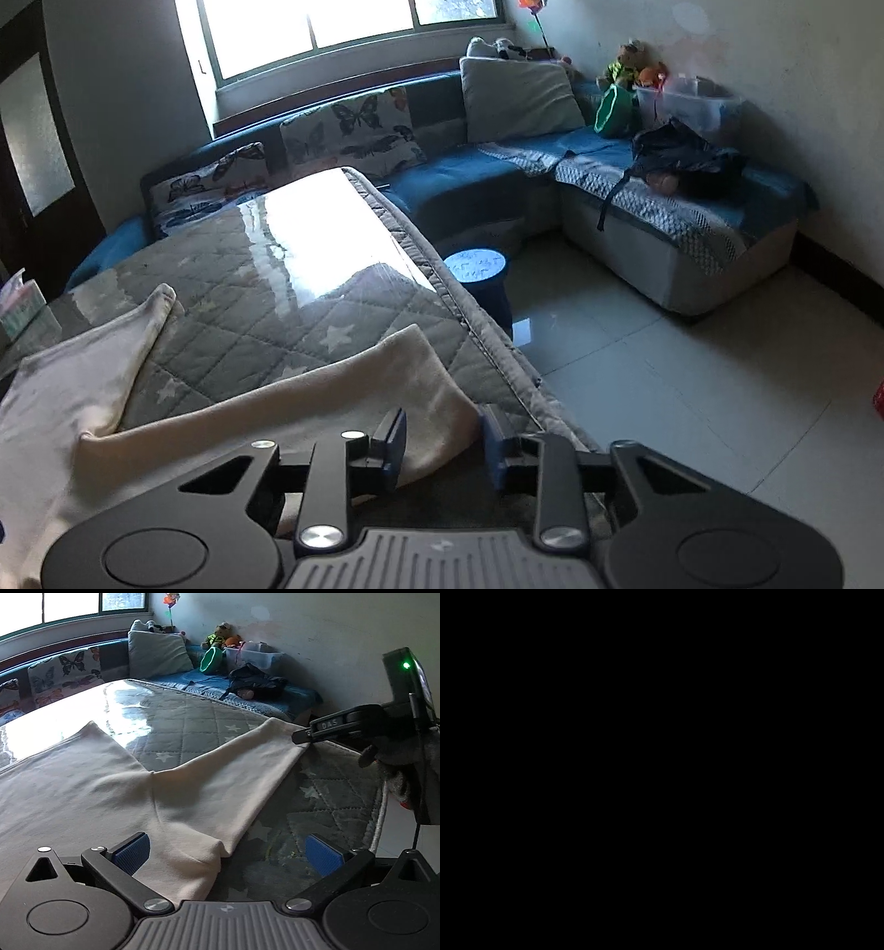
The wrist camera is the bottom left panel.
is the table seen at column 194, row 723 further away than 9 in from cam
yes
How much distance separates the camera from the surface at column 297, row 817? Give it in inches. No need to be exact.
9 in from the camera.
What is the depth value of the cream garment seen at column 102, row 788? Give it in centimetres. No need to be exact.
23 cm, roughly.
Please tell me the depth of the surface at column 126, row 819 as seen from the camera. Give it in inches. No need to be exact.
8 in or so.
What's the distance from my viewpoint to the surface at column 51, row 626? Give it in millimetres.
It's about 1697 mm away.
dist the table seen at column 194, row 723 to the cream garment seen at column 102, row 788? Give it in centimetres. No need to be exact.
Looks like 20 cm.
